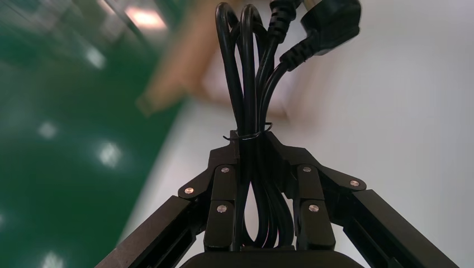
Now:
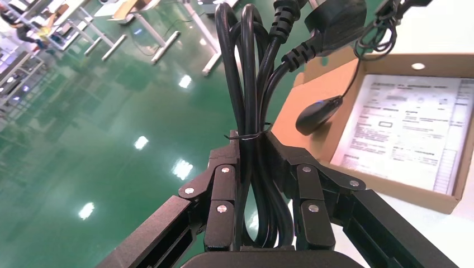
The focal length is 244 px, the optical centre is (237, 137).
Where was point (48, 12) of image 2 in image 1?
out of view
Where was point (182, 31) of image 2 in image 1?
out of view
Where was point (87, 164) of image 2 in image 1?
out of view
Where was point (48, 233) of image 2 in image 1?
out of view
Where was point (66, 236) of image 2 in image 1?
out of view
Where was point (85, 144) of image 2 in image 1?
out of view
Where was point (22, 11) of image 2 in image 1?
out of view
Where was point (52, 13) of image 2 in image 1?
out of view
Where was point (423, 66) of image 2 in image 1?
out of view
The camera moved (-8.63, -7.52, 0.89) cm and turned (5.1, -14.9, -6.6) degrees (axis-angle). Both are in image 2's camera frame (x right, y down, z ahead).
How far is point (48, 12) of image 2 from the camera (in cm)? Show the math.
Same point in image 1: out of view, so can't triangulate
Depth ≈ 414.9 cm
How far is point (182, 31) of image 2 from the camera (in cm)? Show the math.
Same point in image 1: out of view, so can't triangulate
Depth ≈ 264.7 cm
